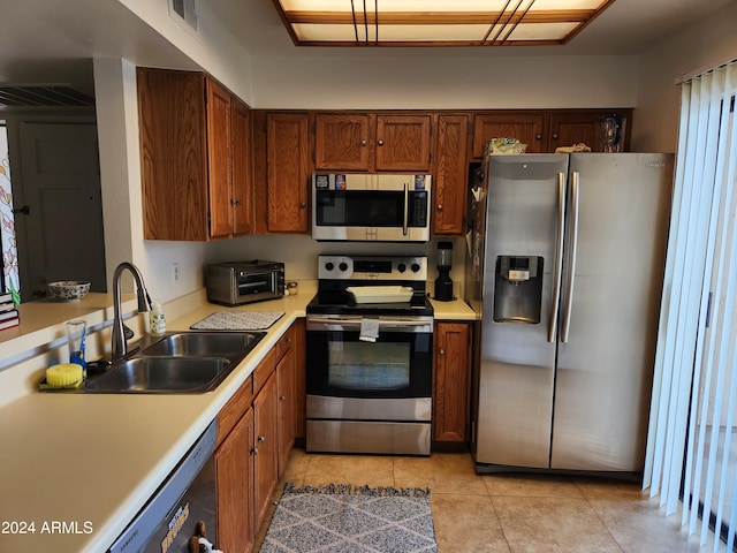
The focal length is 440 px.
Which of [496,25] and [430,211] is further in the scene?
[430,211]

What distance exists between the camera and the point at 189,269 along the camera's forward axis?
8.87 ft

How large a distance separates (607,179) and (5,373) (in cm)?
266

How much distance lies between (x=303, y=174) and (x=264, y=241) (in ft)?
2.11

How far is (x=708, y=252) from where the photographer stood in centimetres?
201

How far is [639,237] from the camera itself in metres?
2.31

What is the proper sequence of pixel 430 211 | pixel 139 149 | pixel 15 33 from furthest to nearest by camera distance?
pixel 430 211, pixel 139 149, pixel 15 33

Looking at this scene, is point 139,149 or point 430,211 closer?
point 139,149

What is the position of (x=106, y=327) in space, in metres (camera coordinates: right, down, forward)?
(-1.09, 0.21, 1.82)

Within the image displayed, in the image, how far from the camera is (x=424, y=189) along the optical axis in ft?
9.23

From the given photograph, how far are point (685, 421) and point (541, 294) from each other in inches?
35.8

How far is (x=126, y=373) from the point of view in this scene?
1.68 m

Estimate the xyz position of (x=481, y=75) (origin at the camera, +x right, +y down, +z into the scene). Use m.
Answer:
(0.75, -1.32, 2.88)

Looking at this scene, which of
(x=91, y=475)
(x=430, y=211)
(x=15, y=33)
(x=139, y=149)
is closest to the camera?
(x=91, y=475)

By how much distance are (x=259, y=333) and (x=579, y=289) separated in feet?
5.57

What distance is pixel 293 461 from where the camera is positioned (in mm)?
2668

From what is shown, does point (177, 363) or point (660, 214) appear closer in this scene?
point (177, 363)

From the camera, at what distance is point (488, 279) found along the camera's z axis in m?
2.43

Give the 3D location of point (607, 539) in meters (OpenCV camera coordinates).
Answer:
(1.12, 1.24, 2.06)

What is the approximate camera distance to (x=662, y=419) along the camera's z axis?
91.4 inches

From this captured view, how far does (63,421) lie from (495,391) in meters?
2.05

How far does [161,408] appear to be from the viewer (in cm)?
129

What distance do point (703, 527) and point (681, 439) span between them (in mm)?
390
